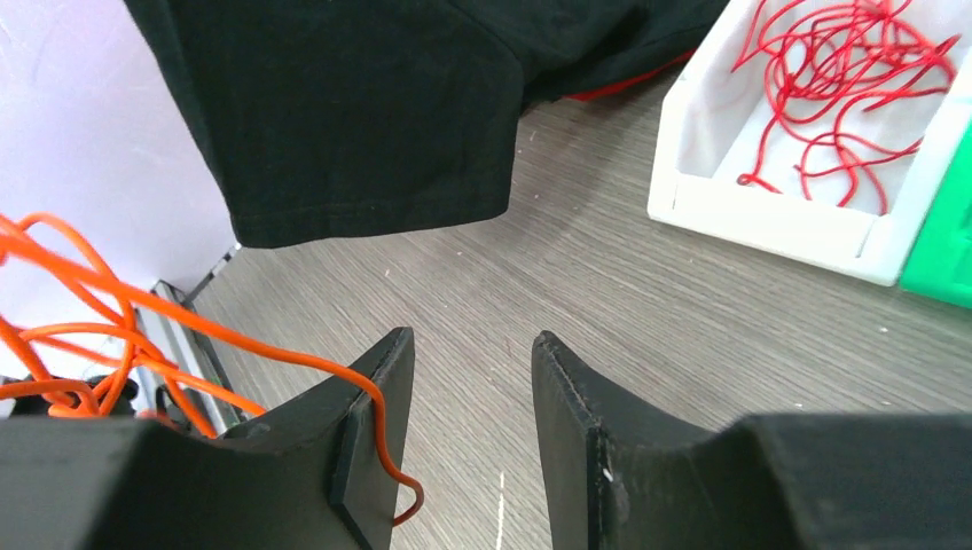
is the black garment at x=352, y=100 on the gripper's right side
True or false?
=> false
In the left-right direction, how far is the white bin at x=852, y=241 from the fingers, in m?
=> right by 0.171 meters
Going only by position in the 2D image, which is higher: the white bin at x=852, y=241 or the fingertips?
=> the white bin at x=852, y=241
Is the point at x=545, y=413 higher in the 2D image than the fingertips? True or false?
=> false
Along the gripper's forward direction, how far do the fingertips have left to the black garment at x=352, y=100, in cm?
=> about 12.9 centimeters
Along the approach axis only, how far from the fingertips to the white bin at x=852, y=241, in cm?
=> about 7.3 centimeters
